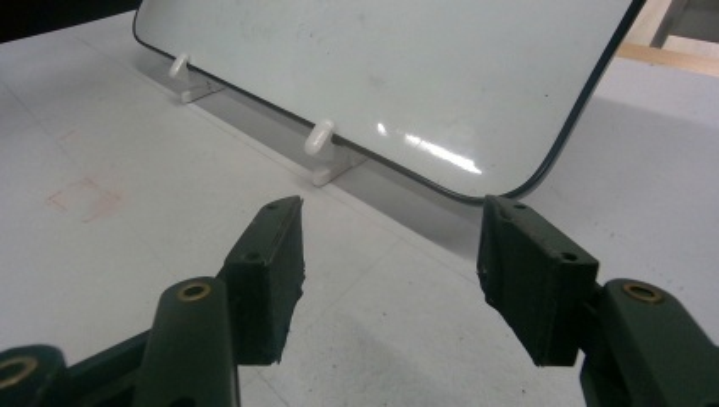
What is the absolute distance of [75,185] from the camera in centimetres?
24.1

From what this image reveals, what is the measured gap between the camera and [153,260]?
0.635 feet

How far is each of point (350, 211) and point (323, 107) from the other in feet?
0.207

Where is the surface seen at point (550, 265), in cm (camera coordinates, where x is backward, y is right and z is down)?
(-7.2, 3.7, 1.2)

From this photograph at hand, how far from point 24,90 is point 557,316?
0.466 metres

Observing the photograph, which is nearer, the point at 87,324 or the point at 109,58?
the point at 87,324

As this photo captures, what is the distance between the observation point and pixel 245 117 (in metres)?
0.292

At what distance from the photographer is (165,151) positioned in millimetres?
264

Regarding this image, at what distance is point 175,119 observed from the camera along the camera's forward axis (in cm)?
29.7

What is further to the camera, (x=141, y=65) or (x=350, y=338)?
(x=141, y=65)

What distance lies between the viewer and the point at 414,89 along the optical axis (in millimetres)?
190

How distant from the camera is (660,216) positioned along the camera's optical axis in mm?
197

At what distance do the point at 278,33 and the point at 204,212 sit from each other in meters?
0.131

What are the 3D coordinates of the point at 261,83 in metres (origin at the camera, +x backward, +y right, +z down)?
(-0.248, -0.065, -0.080)

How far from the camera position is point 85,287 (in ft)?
0.601

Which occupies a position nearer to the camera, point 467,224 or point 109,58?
point 467,224

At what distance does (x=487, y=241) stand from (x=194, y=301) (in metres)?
0.070
